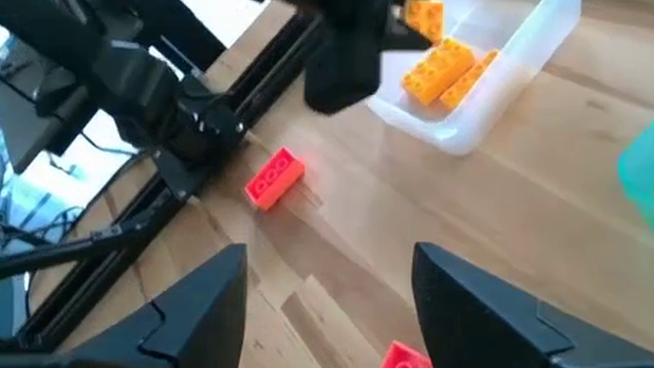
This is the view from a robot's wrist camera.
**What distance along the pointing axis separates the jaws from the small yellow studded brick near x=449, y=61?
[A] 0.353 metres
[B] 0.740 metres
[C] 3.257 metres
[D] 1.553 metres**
[A] 0.353 metres

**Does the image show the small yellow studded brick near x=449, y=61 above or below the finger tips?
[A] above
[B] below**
[A] above

